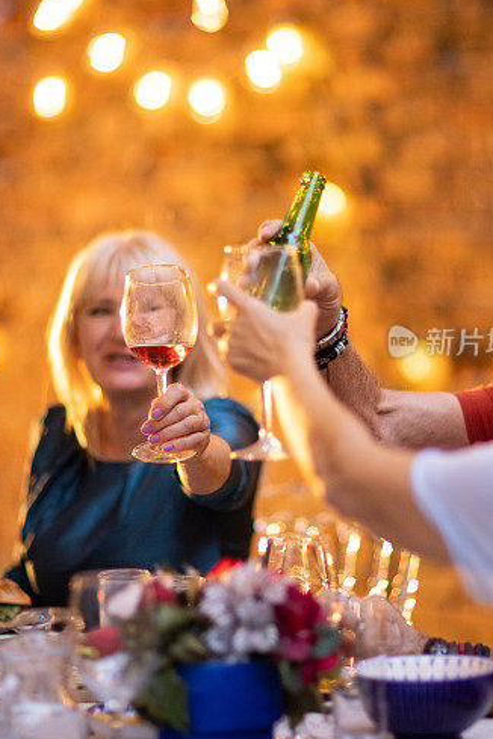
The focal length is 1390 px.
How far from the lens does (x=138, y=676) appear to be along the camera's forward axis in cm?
134

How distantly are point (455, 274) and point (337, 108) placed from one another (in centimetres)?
63

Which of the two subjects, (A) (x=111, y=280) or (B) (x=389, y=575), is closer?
(A) (x=111, y=280)

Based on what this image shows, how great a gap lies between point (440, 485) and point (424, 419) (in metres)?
1.38

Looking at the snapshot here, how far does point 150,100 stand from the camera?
172 inches

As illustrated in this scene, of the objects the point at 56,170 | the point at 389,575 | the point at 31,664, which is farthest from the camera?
the point at 56,170

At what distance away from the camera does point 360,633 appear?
1712mm

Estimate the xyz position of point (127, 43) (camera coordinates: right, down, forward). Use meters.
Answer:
(-0.38, -1.05, 4.45)

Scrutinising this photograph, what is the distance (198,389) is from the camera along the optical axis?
2.85 m

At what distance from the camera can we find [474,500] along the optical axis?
1.17m

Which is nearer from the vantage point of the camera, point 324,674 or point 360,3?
point 324,674

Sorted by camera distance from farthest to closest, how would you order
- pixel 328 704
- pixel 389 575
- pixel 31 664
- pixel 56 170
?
pixel 56 170, pixel 389 575, pixel 328 704, pixel 31 664

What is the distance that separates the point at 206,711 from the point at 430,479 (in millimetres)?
365

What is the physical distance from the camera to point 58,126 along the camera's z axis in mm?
4561

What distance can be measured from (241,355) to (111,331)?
139 centimetres

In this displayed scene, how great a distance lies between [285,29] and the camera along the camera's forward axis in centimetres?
421

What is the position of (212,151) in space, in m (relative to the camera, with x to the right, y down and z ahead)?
(-0.11, -0.68, 4.35)

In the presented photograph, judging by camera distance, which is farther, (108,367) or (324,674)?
(108,367)

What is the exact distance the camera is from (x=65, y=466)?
2899mm

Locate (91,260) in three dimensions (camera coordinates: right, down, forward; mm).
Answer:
(-319, -224, 2856)

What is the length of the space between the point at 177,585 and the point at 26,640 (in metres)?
0.16

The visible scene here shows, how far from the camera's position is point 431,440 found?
2566 mm

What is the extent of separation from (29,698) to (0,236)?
341cm
